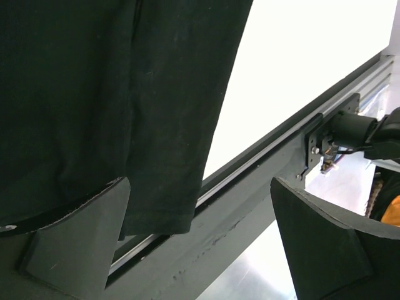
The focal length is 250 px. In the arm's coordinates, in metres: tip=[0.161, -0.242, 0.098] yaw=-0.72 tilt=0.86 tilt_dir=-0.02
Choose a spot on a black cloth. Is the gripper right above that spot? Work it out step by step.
Black cloth: at (112, 93)
Spot straight below the gripper: (135, 147)
Error right in the image ≈ -0.015 m
Error up in the image ≈ 0.046 m
Image right, in the arm's axes = (cos(yaw), sin(yaw)) = (cos(-0.72), sin(-0.72)) = (0.752, -0.659)
Image up, in the arm's axes = (-sin(yaw), cos(yaw)) = (0.659, 0.752)
Move = error right * image right + error up * image up = -0.015 * (0.752, -0.659) + 0.046 * (0.659, 0.752) = (0.019, 0.044) m
Target = tip + move = (0.161, -0.242) + (0.019, 0.044) = (0.180, -0.198) m
Length of the move = sqrt(0.019^2 + 0.044^2) = 0.048 m
Lined up (within 0.02 m)? 0.048 >= 0.02, so no
